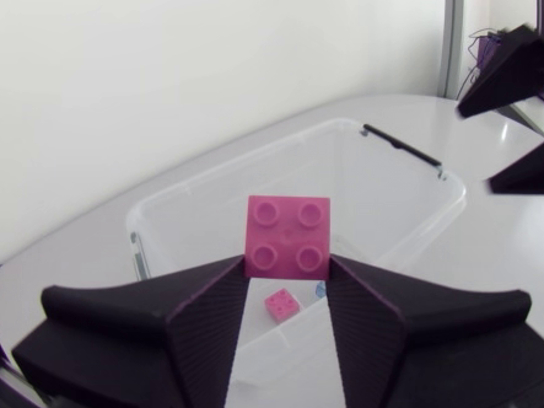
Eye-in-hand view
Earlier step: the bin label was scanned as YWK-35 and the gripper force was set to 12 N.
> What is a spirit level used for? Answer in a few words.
Checking if a surface is level
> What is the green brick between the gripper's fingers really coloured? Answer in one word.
Pink
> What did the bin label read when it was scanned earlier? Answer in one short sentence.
The bin label read YWK-35.
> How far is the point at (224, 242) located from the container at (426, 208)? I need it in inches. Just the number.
9.2
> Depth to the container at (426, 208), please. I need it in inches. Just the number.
10.5
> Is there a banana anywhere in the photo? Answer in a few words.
No, there isn't.
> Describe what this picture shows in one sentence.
A dark two-fingered gripper holds a small studded toy brick above a clear plastic container on a pale table.
